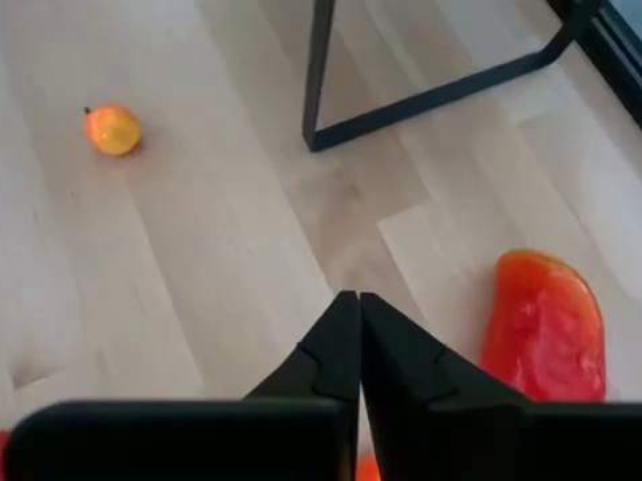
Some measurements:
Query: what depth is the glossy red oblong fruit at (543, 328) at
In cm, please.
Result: 23.6 centimetres
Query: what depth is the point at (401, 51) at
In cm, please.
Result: 34.5 centimetres
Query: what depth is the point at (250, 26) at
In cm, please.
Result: 33.6 centimetres
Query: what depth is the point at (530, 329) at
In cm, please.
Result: 23.9 centimetres
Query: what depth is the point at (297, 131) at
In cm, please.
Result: 31.2 centimetres
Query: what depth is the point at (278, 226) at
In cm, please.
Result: 28.8 centimetres
